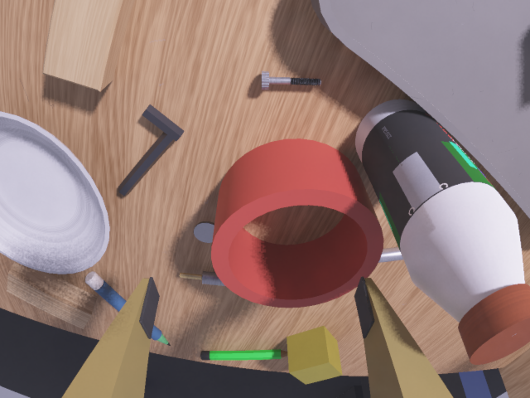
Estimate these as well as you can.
Of the plug at (205, 278) and the block at (86, 41), the manipulator's fingertips sit nearer to the plug.
To reach the bolt at (286, 80), the hand has to go right.
To bring the tool in line with the coin at (204, 231), nudge it left.
Ignoring sideways offset, the roll of tape at (298, 264) is ahead of the fingertips along the gripper's axis by 60 mm.
Relative to the gripper, the hex key at (154, 151) is on the left.
The gap from the gripper tips to the bowl at (26, 193) is around 183 mm.
The Euclidean distance from the gripper fingertips to pixel (196, 284) is 138 mm.
